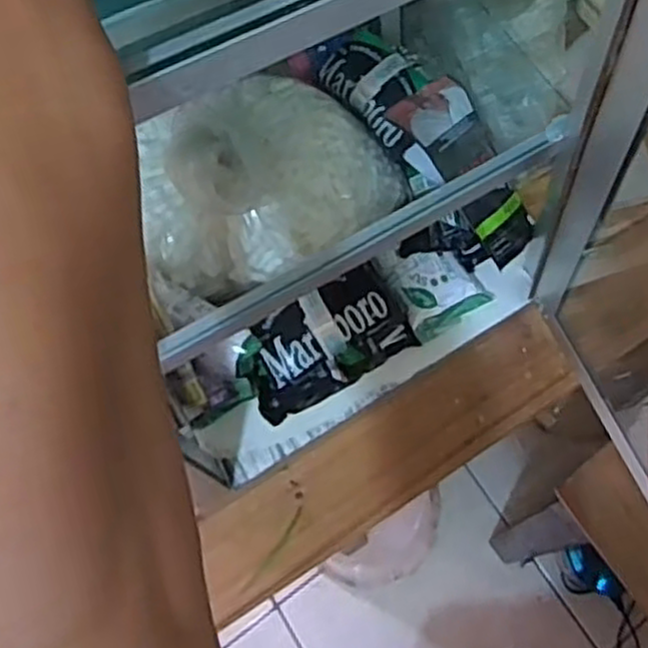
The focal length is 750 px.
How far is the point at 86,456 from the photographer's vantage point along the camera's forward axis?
19.6 cm

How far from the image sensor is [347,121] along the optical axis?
23.05 inches

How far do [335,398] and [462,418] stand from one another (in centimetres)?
12.0

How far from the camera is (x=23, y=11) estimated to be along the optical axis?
21.0 cm

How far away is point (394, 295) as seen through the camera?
637mm

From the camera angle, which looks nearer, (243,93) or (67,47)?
(67,47)

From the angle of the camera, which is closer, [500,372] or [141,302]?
[141,302]

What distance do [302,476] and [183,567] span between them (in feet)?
1.471

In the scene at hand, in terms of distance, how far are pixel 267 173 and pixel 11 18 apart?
14.16 inches

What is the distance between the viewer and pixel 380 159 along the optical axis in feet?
1.989

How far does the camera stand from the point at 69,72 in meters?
0.213

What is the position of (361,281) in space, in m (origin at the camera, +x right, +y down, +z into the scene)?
(0.031, -0.036, 0.596)

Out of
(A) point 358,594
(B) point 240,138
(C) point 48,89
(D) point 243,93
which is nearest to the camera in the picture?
(C) point 48,89

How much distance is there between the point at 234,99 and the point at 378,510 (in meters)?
0.353

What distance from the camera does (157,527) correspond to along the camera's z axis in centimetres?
21.2

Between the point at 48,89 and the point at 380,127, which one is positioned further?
the point at 380,127

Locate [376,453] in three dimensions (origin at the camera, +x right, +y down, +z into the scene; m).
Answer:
(0.048, 0.102, 0.660)

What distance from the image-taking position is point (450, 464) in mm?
675

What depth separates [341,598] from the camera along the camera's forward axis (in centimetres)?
139.5

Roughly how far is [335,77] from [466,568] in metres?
1.024

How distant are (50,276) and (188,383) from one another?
0.411 m

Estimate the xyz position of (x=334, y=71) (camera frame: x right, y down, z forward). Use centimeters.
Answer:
(0.8, -21.3, 61.1)

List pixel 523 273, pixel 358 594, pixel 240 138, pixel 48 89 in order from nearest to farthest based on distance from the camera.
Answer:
pixel 48 89 < pixel 240 138 < pixel 523 273 < pixel 358 594
